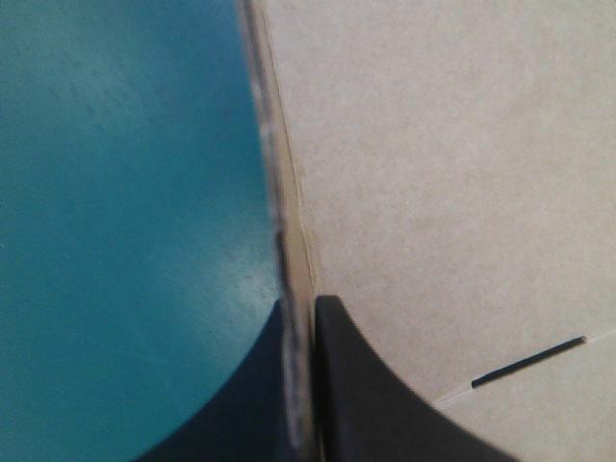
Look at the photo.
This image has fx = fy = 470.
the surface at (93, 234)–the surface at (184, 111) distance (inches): 3.7
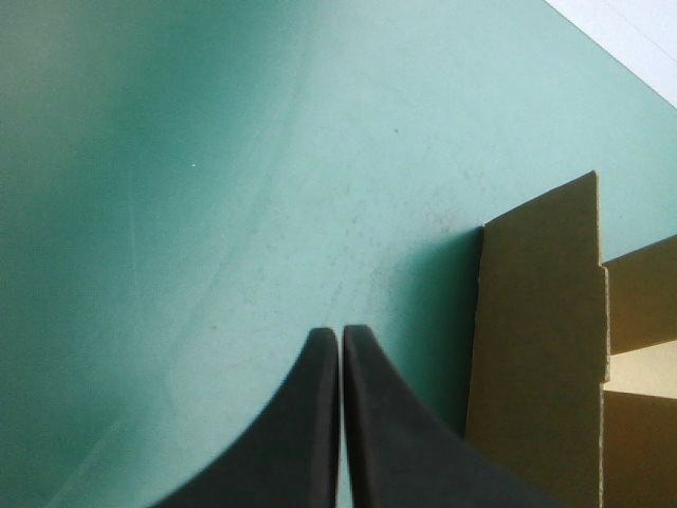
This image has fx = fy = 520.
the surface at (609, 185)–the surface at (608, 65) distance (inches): 5.5
